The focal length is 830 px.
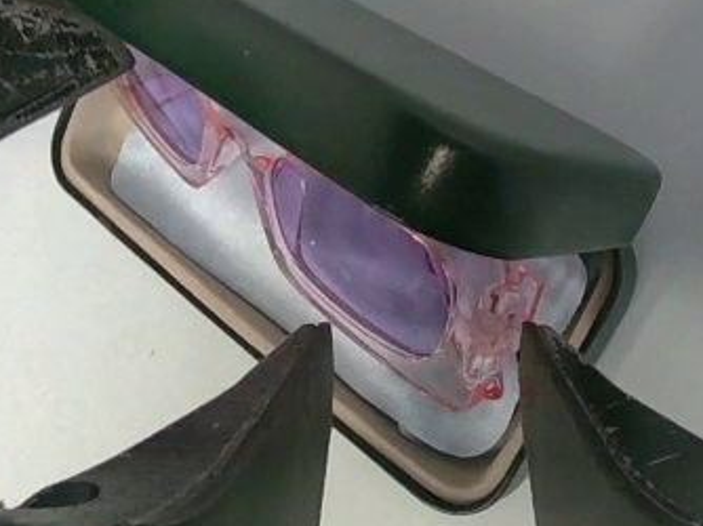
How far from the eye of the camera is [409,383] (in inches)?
6.99

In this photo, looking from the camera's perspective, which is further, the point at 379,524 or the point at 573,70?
the point at 379,524

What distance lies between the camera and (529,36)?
0.176 metres

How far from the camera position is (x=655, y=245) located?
15.8cm

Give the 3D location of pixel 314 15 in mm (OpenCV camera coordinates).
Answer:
(-6, -40, 133)

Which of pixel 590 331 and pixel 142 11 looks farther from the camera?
pixel 590 331

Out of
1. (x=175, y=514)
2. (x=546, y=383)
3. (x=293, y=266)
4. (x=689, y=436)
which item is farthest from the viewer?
(x=293, y=266)

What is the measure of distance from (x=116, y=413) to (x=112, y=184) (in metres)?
0.066

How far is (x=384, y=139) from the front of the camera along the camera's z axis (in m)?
0.097

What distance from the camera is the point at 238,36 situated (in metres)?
0.109

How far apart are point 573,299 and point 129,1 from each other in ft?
0.311

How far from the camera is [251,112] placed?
0.352 feet

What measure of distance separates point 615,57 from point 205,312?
0.117 metres

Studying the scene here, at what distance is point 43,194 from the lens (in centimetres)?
27.1

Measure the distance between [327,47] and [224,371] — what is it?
13.2cm

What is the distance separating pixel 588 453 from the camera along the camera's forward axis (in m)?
0.087

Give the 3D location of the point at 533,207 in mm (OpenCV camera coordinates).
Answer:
(22, -7, 100)

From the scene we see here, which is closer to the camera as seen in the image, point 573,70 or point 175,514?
point 175,514

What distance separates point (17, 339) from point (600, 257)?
0.651 ft

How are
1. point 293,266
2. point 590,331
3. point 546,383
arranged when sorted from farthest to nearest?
point 293,266 → point 590,331 → point 546,383

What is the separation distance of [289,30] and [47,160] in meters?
0.187

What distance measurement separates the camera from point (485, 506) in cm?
16.4

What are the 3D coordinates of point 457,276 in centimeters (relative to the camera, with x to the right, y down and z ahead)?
(2.0, 0.3, 15.3)
